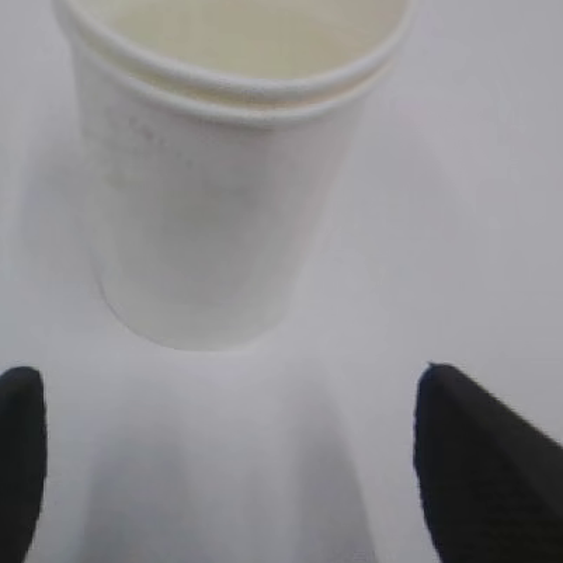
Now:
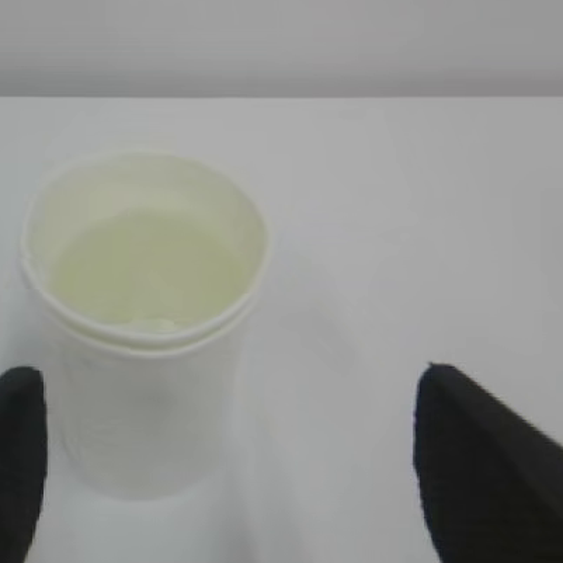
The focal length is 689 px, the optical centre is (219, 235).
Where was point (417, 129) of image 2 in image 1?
out of view
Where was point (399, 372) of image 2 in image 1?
[511, 226]
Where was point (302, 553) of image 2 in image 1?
[402, 429]
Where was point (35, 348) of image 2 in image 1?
[58, 178]
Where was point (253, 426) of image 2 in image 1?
[331, 279]
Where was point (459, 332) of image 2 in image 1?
out of view
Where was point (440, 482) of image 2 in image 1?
on the gripper
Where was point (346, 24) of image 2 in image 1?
out of view
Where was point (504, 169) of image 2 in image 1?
out of view
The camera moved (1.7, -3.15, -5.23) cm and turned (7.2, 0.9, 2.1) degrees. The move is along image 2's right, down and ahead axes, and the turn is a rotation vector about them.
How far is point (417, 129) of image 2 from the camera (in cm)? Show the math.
Same point in image 1: out of view, so can't triangulate
Depth ≈ 41.3 cm
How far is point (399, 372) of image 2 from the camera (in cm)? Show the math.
Same point in image 1: (511, 226)
Lens distortion: small
Corrected for the turn = (511, 226) rotated by (-7.2, -0.9, -2.1) degrees = (501, 302)
Disparity in x = 501 - 399 = 102 px
Pixels from centre = 501 - 219 = 282 px
Depth = (focal length × move right - pixels from centre × move ahead) / disparity = (689 × 1.7 - 282 × (-5.23)) / 102 = (1171.3 - (-1474.86)) / 102 = 2646.16 / 102 = 25.9 cm
